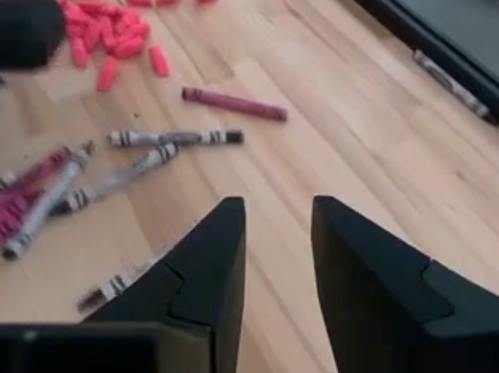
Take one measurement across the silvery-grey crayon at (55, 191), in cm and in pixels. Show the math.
Physical size ~ 9.1 cm
Edge pixels: (7, 257), (92, 142)
Apparent size = sqrt((92 - 7)**2 + (257 - 142)**2) = 143 px
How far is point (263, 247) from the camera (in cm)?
30.5
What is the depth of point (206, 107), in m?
0.380
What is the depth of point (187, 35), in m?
0.435
